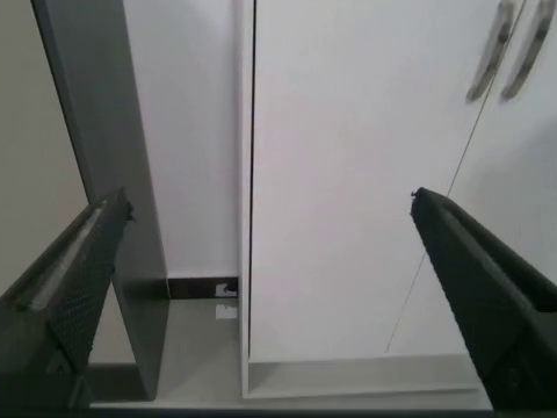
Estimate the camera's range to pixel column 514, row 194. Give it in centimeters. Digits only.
50.3
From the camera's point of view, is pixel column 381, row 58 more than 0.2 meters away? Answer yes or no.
Yes.
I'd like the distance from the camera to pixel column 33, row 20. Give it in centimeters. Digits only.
32.5
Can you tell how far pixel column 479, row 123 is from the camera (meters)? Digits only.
0.436
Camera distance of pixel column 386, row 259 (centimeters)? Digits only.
53.6
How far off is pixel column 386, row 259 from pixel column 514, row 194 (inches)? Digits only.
6.9
